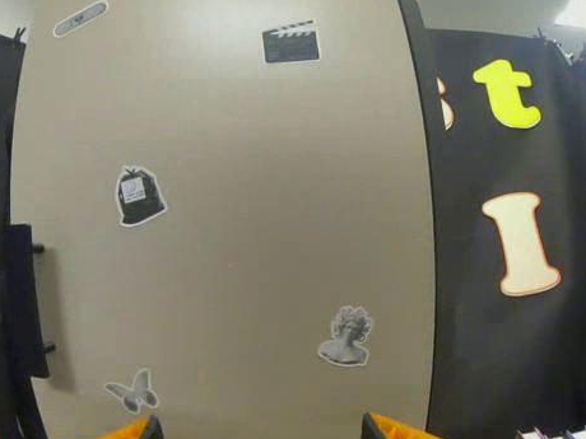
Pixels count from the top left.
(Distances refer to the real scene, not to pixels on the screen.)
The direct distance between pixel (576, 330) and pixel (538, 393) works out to 22 cm.
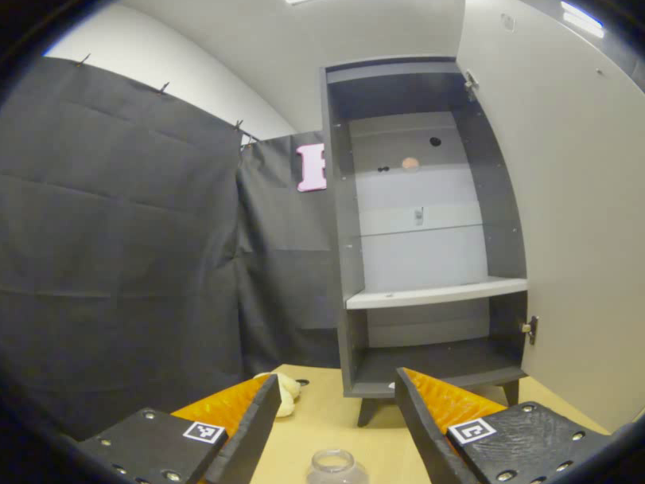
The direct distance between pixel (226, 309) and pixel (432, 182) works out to 94 cm.
